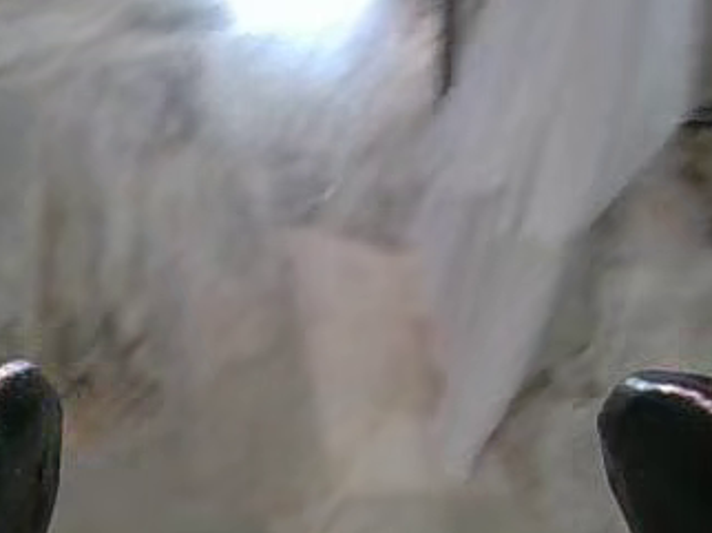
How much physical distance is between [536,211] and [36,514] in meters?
0.550

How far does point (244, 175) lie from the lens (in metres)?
1.207

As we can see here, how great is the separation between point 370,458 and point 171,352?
0.263m

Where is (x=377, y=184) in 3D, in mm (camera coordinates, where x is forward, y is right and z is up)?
(1184, 25, 104)

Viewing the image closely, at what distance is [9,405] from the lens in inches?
3.27

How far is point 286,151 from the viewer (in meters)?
1.241

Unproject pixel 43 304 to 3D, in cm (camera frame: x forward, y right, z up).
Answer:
(105.5, -37.8, -4.5)

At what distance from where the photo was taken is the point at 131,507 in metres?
0.863

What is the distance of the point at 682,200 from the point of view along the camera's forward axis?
1.142 metres

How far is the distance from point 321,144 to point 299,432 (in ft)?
1.546

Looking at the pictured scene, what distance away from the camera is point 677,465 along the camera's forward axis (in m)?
0.089

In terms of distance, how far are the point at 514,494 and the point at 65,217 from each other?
679 mm

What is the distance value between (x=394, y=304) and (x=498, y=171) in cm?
41.5

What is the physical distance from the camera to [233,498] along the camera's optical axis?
86.7 cm

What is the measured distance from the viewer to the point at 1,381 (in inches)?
3.34

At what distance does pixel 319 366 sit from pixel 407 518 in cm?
20.4

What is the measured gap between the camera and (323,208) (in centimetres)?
115.4

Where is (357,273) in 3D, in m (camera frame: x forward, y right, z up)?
(1.071, 0.000, -0.010)
